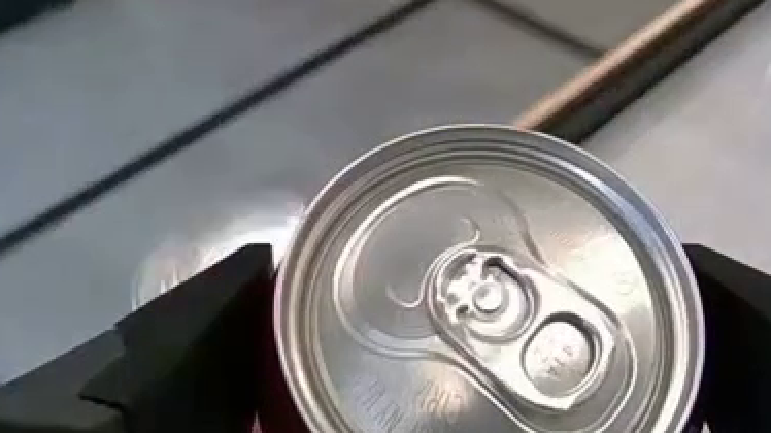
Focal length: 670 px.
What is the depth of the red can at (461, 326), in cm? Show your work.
Physical size ≈ 5.5 cm
Edge pixels: (275, 326), (701, 326)
Size in pixels = 701 − 275 = 426 px
Distance from the camera = focal length × physical size / size in pixels = 670 × 5.5 / 426 = 8.7 cm
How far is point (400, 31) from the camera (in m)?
2.099
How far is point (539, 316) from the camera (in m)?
0.087
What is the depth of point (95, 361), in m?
0.066
